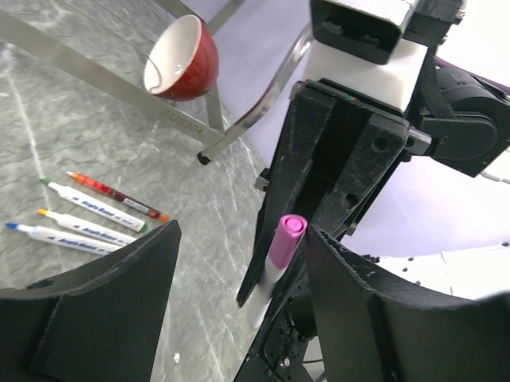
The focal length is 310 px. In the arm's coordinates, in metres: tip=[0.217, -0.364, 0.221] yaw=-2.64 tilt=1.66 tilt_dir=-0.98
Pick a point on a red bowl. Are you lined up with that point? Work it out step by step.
Red bowl: at (194, 75)
Where the gripper would land if it went straight down: (61, 341)
Error right in the image ≈ -0.019 m (as if seen from straight overhead; perspective puts the point's pixel right of the landing spot)
Error up in the image ≈ 0.284 m
Image right, in the arm's axes = (cos(yaw), sin(yaw)) = (cos(-2.64), sin(-2.64)) = (-0.877, -0.481)
Image up, in the arm's axes = (-sin(yaw), cos(yaw)) = (0.481, -0.877)
Move = error right * image right + error up * image up = -0.019 * (-0.877, -0.481) + 0.284 * (0.481, -0.877) = (0.153, -0.240) m
New position = tip + move = (0.217, -0.364) + (0.153, -0.240) = (0.370, -0.604) m
Distance to move = sqrt(0.153^2 + (-0.240)^2) = 0.285 m
Lined up (within 0.02 m)? 0.285 >= 0.02, so no
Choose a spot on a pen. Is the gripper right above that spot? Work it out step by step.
Pen: at (80, 178)
Where the gripper would land if it went straight down: (61, 341)
Error right in the image ≈ -0.054 m (as if seen from straight overhead; perspective puts the point's pixel right of the landing spot)
Error up in the image ≈ 0.143 m
Image right, in the arm's axes = (cos(yaw), sin(yaw)) = (cos(-2.64), sin(-2.64)) = (-0.877, -0.481)
Image up, in the arm's axes = (-sin(yaw), cos(yaw)) = (0.481, -0.877)
Move = error right * image right + error up * image up = -0.054 * (-0.877, -0.481) + 0.143 * (0.481, -0.877) = (0.116, -0.099) m
New position = tip + move = (0.217, -0.364) + (0.116, -0.099) = (0.333, -0.463) m
Distance to move = sqrt(0.116^2 + (-0.099)^2) = 0.153 m
Lined up (within 0.02 m)? 0.153 >= 0.02, so no
